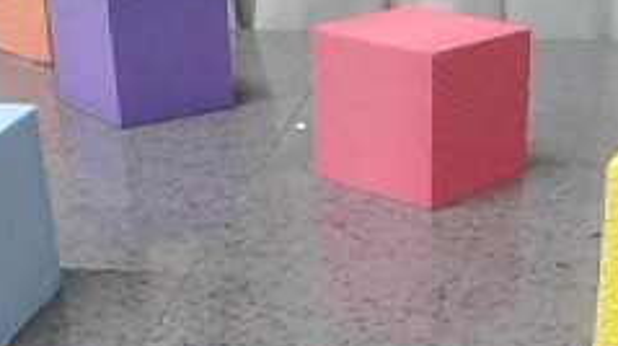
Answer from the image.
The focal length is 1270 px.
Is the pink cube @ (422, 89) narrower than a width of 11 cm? Yep.
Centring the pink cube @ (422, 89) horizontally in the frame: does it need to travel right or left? Left.
